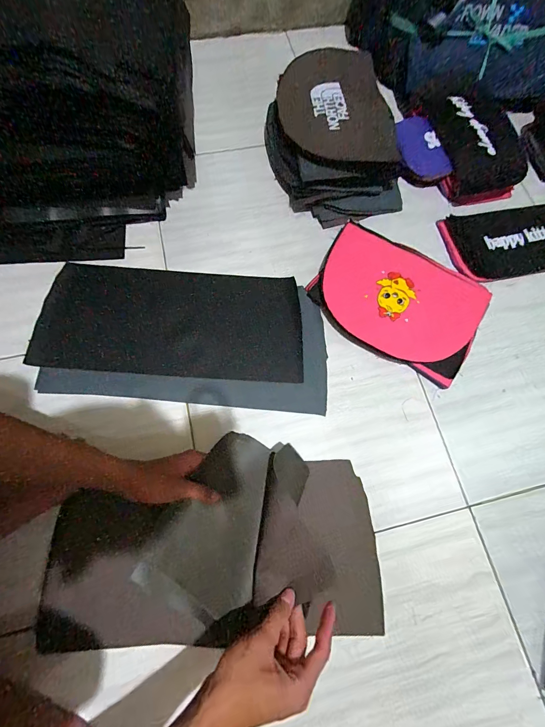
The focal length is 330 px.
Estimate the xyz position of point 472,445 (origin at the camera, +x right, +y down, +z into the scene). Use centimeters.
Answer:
(33.2, 13.6, 54.5)

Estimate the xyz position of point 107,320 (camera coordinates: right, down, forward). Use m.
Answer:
(-0.306, -0.080, 0.609)

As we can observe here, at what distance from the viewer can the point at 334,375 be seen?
22.52 inches

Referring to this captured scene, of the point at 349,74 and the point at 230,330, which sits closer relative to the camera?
the point at 230,330

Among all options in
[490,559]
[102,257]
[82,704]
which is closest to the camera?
[82,704]

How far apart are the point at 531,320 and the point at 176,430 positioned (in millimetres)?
687

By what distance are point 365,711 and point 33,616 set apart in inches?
17.96

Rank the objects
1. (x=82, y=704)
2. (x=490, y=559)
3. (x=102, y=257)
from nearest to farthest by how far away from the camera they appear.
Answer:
1. (x=82, y=704)
2. (x=490, y=559)
3. (x=102, y=257)

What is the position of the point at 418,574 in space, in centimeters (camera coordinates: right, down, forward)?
(21.3, 30.8, 48.0)

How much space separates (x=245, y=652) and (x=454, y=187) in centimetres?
89.5

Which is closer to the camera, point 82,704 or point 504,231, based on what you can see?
point 82,704

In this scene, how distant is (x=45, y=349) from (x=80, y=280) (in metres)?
0.145

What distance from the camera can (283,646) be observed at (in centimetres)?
37.0

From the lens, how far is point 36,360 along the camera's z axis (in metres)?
0.562

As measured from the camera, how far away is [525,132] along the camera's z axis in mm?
817

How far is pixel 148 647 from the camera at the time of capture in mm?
439

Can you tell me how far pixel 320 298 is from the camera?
1.950ft

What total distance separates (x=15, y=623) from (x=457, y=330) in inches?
30.55

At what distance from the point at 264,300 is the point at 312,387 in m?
0.190

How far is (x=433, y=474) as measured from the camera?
20.75 inches

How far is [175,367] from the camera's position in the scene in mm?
576

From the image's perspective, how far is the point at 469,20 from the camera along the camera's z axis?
2.350 ft

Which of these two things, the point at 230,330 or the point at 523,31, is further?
the point at 523,31
